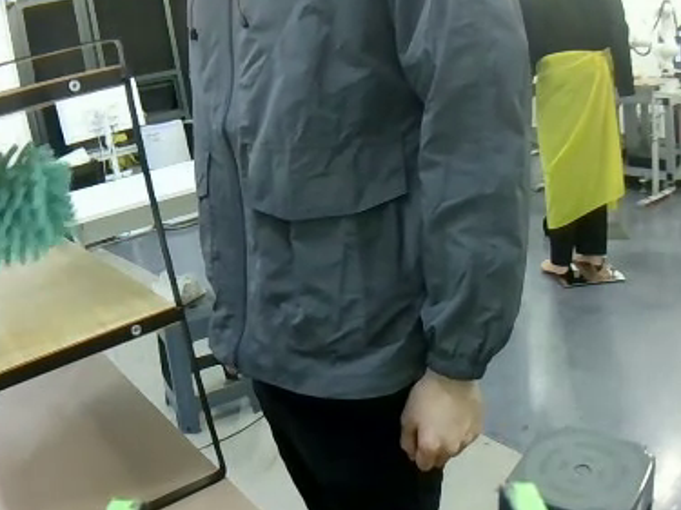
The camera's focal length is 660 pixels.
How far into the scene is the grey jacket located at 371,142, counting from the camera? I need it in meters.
0.628
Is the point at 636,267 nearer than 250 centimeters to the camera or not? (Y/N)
N.
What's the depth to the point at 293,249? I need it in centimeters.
68.2
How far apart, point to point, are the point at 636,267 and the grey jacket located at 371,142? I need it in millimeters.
2867
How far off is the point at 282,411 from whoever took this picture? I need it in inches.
31.7
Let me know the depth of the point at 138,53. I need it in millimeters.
6618
